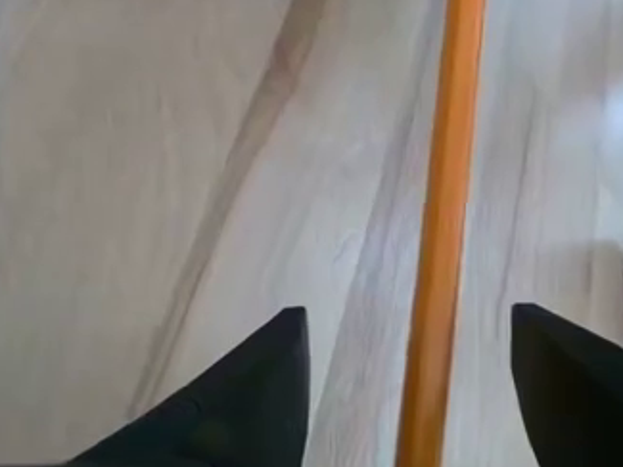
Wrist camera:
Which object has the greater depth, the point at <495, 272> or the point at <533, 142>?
That's the point at <533, 142>.
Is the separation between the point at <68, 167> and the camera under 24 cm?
Yep
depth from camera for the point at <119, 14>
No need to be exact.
Looks like 13 cm.
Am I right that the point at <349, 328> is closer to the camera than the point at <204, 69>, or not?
Nope
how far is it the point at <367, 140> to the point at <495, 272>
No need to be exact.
Around 7 cm.
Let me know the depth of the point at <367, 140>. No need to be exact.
17 cm or so.
